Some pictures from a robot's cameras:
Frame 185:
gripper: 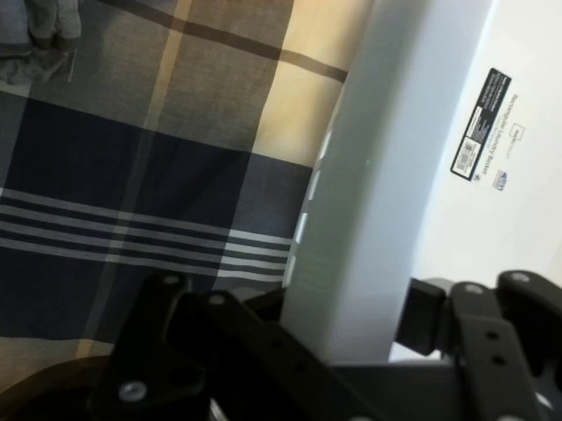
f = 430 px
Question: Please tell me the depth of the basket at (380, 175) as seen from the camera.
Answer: about 11.3 cm

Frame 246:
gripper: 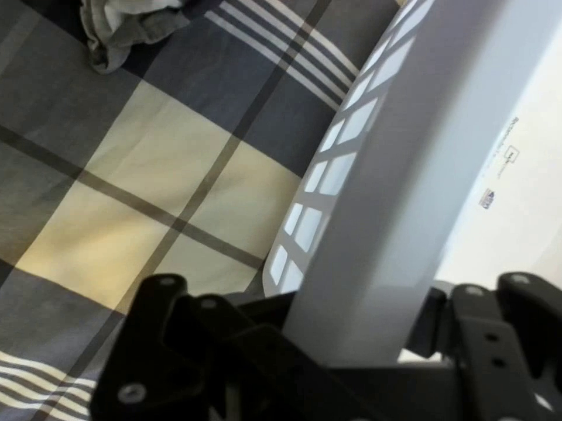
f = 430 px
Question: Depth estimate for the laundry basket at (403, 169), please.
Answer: about 10.6 cm

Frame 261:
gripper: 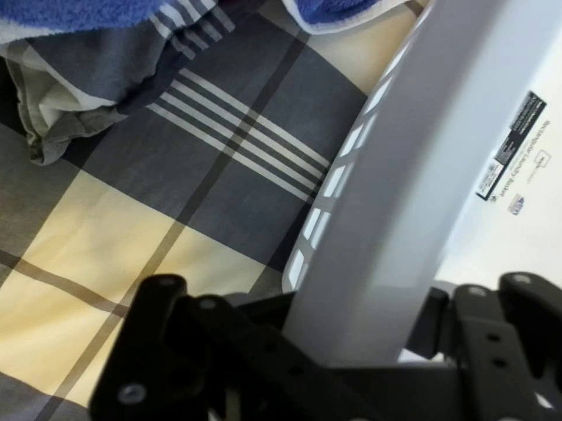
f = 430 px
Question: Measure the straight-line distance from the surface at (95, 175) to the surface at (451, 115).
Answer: about 26.2 cm

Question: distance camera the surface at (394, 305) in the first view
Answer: about 11.7 cm

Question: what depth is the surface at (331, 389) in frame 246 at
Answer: about 7.8 cm

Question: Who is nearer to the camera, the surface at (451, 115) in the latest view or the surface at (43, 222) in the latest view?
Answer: the surface at (451, 115) in the latest view

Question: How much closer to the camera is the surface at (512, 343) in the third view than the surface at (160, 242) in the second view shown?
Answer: 22.7 cm

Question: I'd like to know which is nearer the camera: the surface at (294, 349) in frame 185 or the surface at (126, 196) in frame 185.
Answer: the surface at (294, 349) in frame 185

